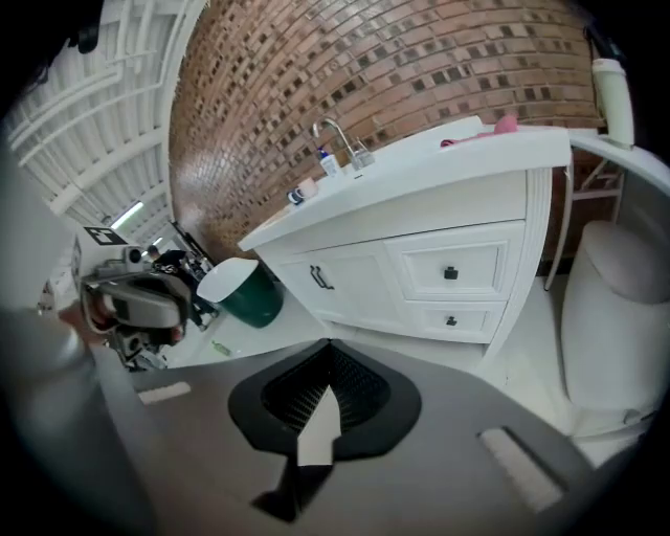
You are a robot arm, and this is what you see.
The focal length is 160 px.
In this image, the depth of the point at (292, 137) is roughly eighty centimetres.
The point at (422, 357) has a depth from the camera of fifty-eight centimetres.
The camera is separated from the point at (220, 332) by one hundred seventy-nine centimetres.
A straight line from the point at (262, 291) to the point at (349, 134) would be one hundred thirty-six centimetres long.
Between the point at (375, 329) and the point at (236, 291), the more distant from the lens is the point at (236, 291).
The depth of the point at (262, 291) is one hundred thirty-five centimetres.
